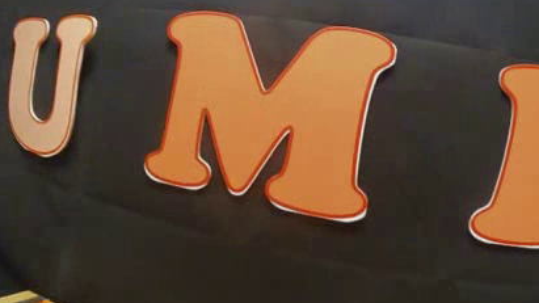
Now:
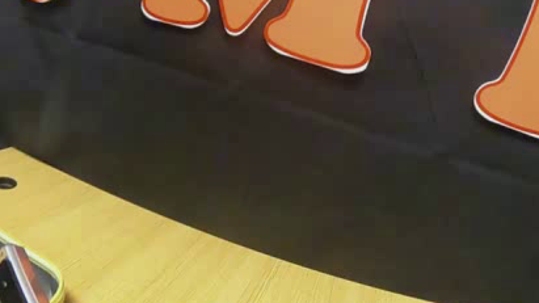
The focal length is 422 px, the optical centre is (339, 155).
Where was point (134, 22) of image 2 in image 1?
[139, 183]
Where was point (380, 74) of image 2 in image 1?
[379, 218]
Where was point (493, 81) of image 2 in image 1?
[485, 207]
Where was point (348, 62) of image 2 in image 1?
[347, 211]
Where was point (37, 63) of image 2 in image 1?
[46, 213]
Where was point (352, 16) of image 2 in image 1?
[345, 167]
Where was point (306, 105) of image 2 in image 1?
[314, 250]
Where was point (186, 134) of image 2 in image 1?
[203, 283]
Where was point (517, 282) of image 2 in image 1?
out of view
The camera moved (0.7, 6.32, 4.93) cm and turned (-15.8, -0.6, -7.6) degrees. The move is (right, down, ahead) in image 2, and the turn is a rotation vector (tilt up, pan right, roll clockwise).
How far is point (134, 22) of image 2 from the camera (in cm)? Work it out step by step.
In image 1: (139, 183)
Lens distortion: too large to triangulate
Estimated depth ≈ 59.1 cm
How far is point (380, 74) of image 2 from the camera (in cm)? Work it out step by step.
In image 1: (379, 218)
Lens distortion: too large to triangulate
Estimated depth ≈ 56.9 cm
